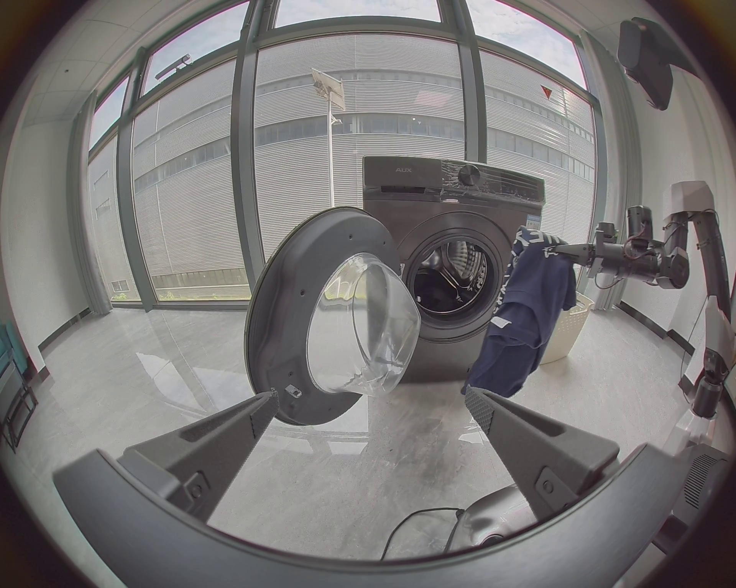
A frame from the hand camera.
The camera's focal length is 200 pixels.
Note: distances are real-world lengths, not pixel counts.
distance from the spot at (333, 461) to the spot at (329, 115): 173.8 cm
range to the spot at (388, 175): 48.1 cm
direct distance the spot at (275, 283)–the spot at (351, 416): 64.4 cm
